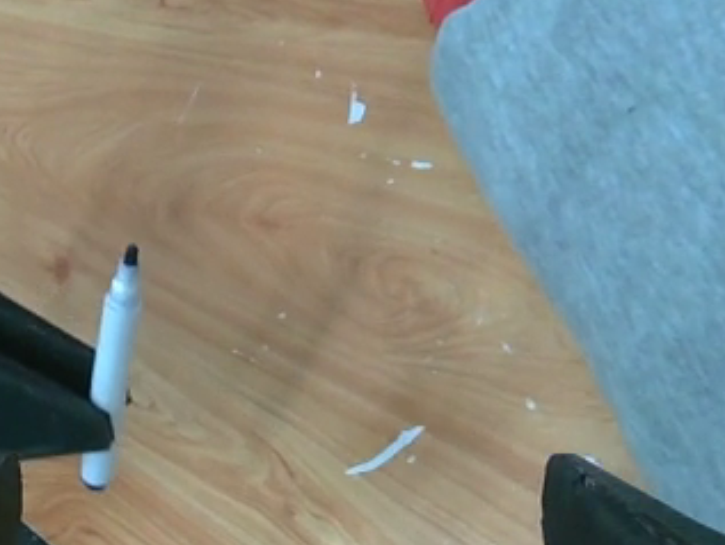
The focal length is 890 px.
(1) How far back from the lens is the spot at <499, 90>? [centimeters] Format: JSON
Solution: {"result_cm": 29.1}
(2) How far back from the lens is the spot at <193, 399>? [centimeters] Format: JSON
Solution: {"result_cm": 36.3}
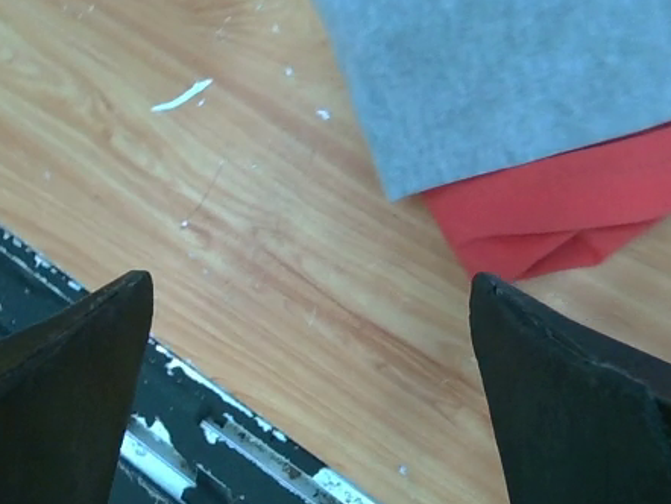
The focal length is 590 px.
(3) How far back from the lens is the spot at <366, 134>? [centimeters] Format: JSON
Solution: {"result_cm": 24.0}
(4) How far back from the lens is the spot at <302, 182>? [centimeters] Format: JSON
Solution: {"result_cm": 27.1}
